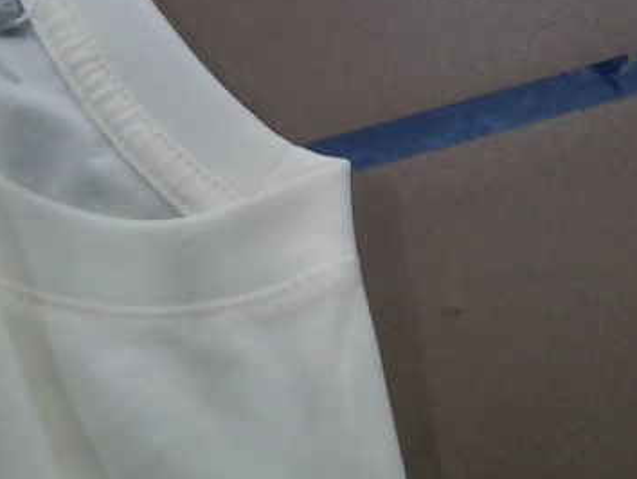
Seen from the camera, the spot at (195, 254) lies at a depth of 0.180 m.
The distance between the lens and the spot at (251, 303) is 0.176 m.
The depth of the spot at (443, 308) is 0.172 m.
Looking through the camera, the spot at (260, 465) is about 0.167 m away.
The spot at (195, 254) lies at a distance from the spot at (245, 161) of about 0.024 m.
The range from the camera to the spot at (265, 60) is 0.195 m.
